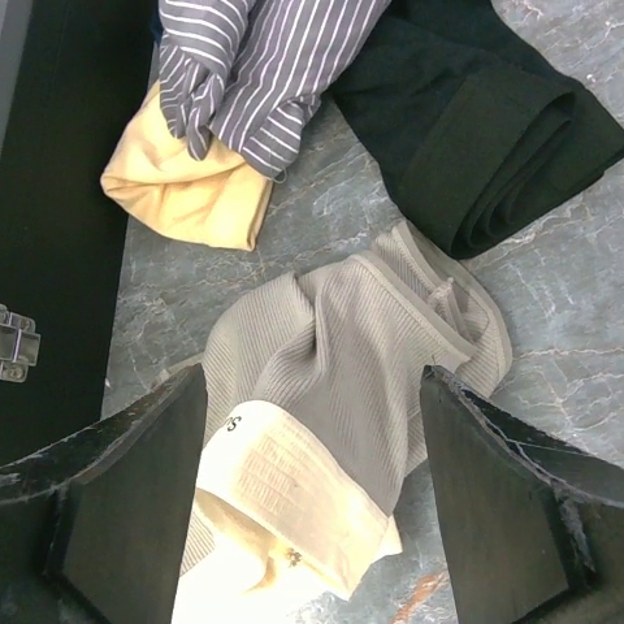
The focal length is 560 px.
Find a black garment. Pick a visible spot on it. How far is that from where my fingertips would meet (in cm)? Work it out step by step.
Where the fingertips would meet: at (312, 377), depth ≈ 15.0 cm
Black garment: at (488, 133), depth ≈ 24.1 cm
Forward = object depth - fingertip depth = 24.1 - 15.0 = 9.1 cm
Right of the fingertips ≈ 7.5 cm
Down from the fingertips ≈ -9.4 cm
Distance = √(forward² + right² + down²) = √(9.1² + 7.5² + (-9.4)²) = 15.1 cm
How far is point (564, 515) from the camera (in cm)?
6.3
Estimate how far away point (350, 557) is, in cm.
20.2
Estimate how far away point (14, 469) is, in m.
0.082
